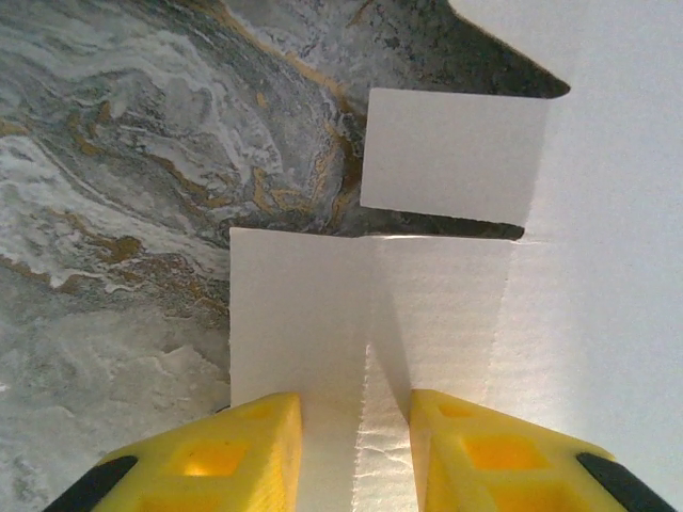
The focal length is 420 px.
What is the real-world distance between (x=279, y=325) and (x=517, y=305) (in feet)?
0.197

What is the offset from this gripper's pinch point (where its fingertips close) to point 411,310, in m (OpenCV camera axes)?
(0.013, -0.023, 0.000)

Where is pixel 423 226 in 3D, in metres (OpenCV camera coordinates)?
(0.019, -0.008, 0.105)

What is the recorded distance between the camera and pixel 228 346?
0.094m

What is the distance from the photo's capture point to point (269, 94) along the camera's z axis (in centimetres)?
8.3

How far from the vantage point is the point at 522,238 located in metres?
0.105

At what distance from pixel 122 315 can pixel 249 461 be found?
0.135 feet

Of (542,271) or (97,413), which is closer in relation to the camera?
(97,413)

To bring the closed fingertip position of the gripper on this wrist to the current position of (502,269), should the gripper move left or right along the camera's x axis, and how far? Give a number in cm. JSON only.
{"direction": "right", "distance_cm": 3.7}

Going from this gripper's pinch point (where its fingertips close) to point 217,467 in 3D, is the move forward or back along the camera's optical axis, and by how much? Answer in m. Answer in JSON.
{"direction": "back", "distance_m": 0.023}

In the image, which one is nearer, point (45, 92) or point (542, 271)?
point (45, 92)

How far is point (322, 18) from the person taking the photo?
0.083m

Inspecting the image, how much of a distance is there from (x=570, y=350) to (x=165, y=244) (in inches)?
4.27

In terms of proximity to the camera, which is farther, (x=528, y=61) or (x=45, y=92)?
(x=528, y=61)

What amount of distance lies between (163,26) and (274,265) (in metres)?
0.048

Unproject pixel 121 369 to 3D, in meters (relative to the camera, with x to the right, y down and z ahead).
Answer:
(-0.047, 0.023, 0.086)

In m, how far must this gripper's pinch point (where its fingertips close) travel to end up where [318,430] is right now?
0.010

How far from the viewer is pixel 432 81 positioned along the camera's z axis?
0.317ft

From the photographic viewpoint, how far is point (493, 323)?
10.4cm

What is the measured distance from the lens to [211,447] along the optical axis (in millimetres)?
70

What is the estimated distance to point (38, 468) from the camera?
3.32 inches

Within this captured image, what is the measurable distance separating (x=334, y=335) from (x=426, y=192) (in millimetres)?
38

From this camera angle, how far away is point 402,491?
108 millimetres

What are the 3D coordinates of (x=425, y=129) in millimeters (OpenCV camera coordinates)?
(17, -28, 92)

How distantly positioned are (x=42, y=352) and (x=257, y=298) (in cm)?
4.1
